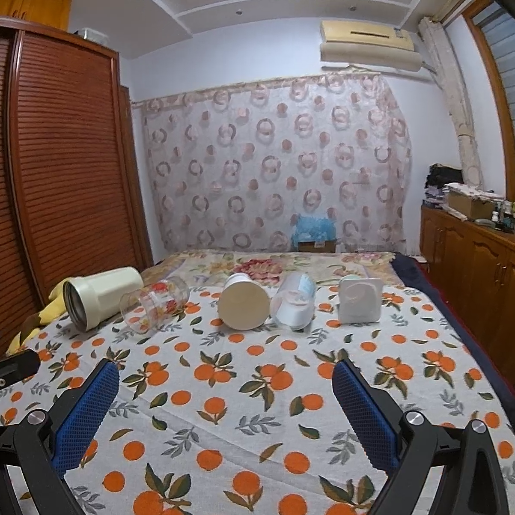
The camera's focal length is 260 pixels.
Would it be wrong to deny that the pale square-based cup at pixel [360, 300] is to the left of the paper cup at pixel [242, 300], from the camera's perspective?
no
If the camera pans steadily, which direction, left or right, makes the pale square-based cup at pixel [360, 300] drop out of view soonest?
left
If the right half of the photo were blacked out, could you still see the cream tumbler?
yes
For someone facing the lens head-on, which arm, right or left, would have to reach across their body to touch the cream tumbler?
left
